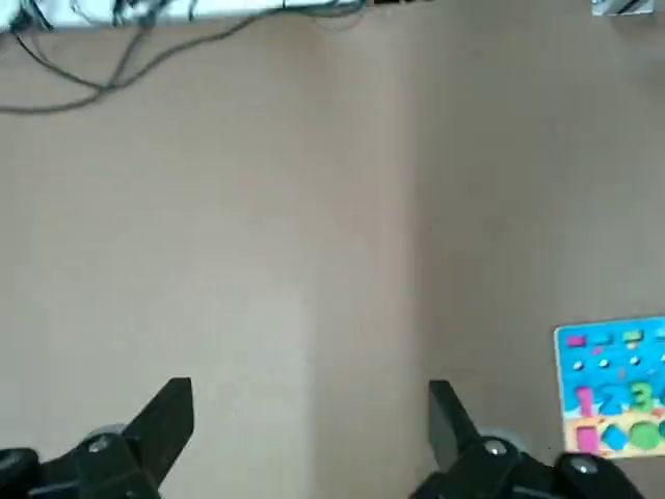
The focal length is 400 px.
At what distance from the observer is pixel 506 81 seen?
0.514m

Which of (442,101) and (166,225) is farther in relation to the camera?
(166,225)

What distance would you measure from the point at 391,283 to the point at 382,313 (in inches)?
1.64

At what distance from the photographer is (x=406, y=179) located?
0.529 metres

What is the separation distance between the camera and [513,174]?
518mm

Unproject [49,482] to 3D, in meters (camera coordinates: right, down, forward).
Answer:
(-0.066, 0.053, 0.093)

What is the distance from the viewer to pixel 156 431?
4.43 inches

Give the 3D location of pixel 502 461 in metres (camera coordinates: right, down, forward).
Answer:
(0.038, 0.046, 0.090)

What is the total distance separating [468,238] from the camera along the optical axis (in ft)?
1.724

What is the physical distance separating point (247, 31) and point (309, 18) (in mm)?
84

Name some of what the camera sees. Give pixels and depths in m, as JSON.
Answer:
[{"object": "toy board", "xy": [613, 390], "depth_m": 0.515}]

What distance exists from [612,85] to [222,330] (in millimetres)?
598

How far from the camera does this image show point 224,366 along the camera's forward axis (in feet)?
1.826

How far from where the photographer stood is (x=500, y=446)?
0.094 metres

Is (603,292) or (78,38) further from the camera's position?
(78,38)

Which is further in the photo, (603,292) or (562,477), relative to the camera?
(603,292)

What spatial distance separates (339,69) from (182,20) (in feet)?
0.740

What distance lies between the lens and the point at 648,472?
0.517 meters
